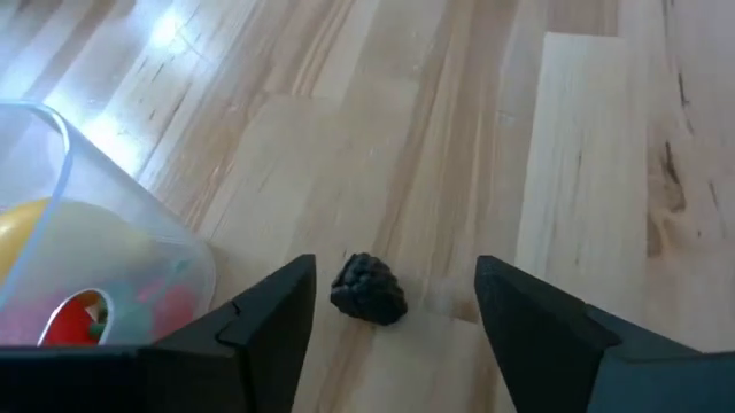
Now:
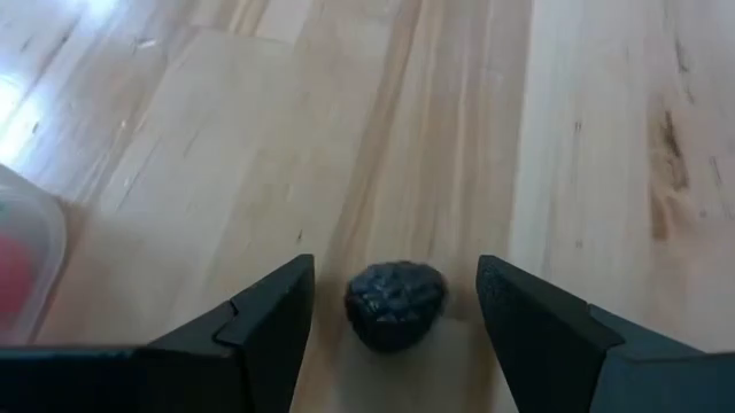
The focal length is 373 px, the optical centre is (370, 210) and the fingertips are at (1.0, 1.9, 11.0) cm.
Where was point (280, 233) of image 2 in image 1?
[330, 250]
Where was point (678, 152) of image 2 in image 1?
[676, 178]
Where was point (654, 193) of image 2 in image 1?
[650, 215]
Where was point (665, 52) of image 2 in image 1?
[667, 88]
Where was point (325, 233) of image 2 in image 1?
[364, 250]
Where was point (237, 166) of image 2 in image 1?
[297, 199]
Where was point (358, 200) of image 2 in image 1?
[391, 222]
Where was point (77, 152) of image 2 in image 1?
[185, 191]
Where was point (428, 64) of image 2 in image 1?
[449, 110]
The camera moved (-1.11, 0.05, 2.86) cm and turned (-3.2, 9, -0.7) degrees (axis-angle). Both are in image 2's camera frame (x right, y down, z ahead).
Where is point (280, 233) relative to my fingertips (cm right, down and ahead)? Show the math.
Same point in image 1: (330, 250)
Lens distortion: small
With the camera's turn undone = (330, 250) rotated by (3.2, -9, 0.7) degrees = (269, 229)
Shift in x = 269 - 280 = -11 px
Pixels from centre = 269 - 370 = -101 px
Depth = (focal length * move right - pixels from centre * move ahead) / shift = (373 * (-1.11) - (-101) * 2.86) / (-11) = (-414.03 - (-288.86)) / (-11) = -125.17 / (-11) = 11.4 cm
Right of the camera = (x - centre x) * depth / focal length = (280 - 370) * 11.4 / 373 = -2.8 cm
Down from the camera = (y - centre y) * depth / focal length = (233 - 210) * 11.4 / 373 = 0.7 cm
From the fingertips = (right, down, depth) - fingertips = (-2.8, 0.7, 11.4) - (1.0, 1.9, 11.0) = (-3.8, -1.2, 0.4) cm
Is that point where the fingertips would close? maybe
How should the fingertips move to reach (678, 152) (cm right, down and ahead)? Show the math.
Same point in image 1: (676, 178)
Lens distortion: small
With the camera's turn undone = (676, 178) rotated by (3.2, -9, 0.7) degrees = (590, 164)
Shift in x = 590 - 678 = -88 px
Pixels from centre = 590 - 370 = 220 px
Depth = (focal length * move right - pixels from centre * move ahead) / shift = (373 * (-1.11) - 220 * 2.86) / (-88) = (-414.03 - 629.2) / (-88) = -1043.23 / (-88) = 11.9 cm
Right of the camera ~ 10.0 cm
Down from the camera ~ -1.9 cm
From the fingertips = (right, down, depth) - fingertips = (10.0, -1.9, 11.9) - (1.0, 1.9, 11.0) = (9.0, -3.8, 0.9) cm
Is that point where the fingertips would close? no
